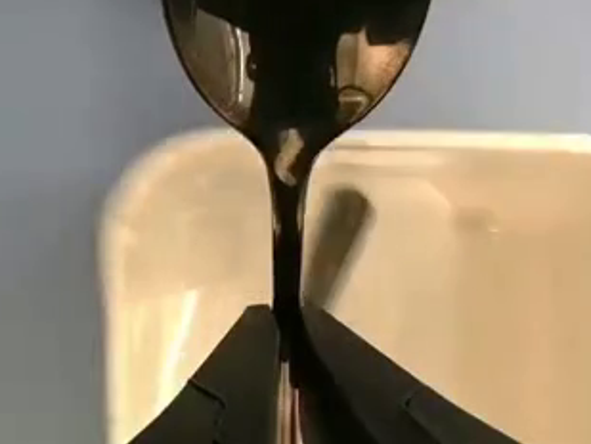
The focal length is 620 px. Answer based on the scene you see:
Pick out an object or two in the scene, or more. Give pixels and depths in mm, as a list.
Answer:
- black spoon (297,8): 91 mm

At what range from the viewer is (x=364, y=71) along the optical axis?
3.69 inches

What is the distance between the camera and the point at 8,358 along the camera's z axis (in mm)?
190

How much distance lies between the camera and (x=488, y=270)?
0.22 metres

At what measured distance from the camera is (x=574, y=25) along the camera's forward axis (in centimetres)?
25.6

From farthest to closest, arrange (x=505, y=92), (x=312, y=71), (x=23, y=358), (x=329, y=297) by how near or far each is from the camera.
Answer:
(x=505, y=92) > (x=329, y=297) > (x=23, y=358) > (x=312, y=71)

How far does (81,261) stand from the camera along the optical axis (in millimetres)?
197

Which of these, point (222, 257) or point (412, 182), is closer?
point (222, 257)

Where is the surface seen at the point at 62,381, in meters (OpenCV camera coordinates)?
(-0.076, 0.052, 0.196)

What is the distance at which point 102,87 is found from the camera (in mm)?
197

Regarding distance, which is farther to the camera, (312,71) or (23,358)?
(23,358)

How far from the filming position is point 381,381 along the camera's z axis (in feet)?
0.26

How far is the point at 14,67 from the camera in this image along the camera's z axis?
0.19 meters

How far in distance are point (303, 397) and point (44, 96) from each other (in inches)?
5.58

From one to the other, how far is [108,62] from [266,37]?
0.12 meters

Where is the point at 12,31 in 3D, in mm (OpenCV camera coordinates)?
(-87, -59, 187)

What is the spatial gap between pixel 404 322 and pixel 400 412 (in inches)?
6.45

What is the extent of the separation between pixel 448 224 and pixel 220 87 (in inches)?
6.01
